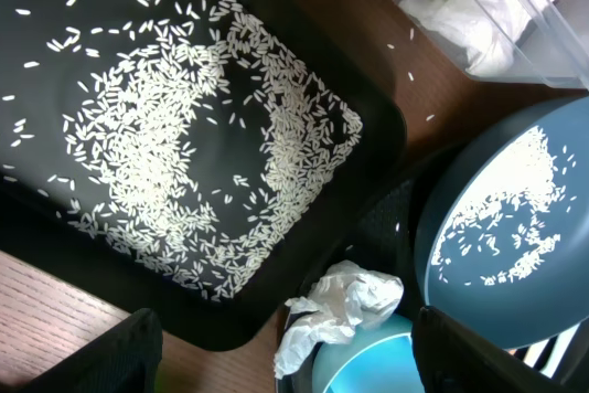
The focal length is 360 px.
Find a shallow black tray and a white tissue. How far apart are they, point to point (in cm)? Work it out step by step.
Shallow black tray: at (0, 213), depth ≈ 19.5 cm
White tissue: at (353, 299), depth ≈ 24.0 cm
Gap in the image plane ≈ 21.0 cm
Depth gap = 24.0 − 19.5 = 4.5 cm
Distance = √(gap in the image plane² + depth gap²) = √(21.0² + 4.5²) = 21.5 cm
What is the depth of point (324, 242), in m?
0.238
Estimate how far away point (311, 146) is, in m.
0.237
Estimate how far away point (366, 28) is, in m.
0.227
